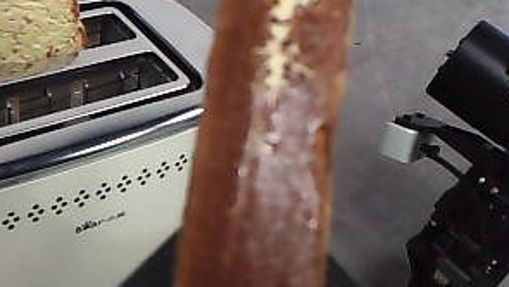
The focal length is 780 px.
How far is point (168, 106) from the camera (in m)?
0.46
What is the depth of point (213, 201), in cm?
8.7
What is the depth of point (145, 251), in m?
0.50
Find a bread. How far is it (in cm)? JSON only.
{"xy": [254, 234], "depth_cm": 8.5}
